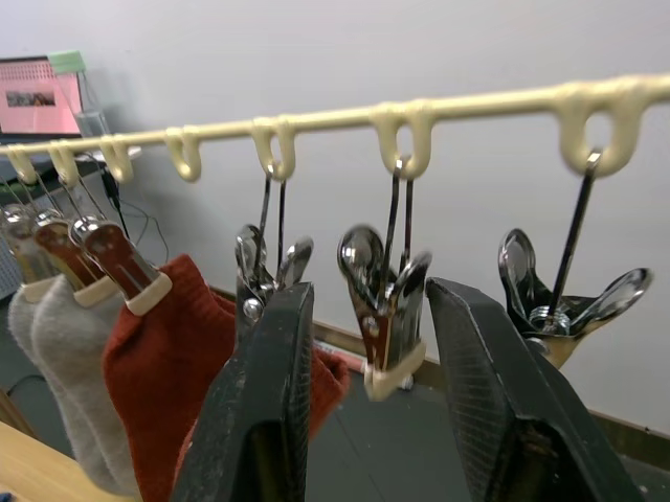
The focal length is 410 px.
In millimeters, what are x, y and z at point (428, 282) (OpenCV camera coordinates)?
(25, 8, 110)

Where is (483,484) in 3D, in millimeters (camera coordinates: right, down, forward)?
(25, 39, 69)

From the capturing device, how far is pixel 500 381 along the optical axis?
64mm

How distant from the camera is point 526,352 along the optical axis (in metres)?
0.070

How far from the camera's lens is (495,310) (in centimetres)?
7.9

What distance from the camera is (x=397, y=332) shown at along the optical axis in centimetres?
12.9

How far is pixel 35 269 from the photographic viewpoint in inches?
8.41

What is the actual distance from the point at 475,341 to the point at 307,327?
0.032m

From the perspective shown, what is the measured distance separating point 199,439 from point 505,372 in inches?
1.89

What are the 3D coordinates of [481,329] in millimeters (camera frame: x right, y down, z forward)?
(26, 14, 74)

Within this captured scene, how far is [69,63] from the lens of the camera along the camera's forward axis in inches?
37.27

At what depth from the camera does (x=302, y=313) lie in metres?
0.082

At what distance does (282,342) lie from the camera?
0.072 meters

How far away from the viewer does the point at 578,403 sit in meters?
0.063
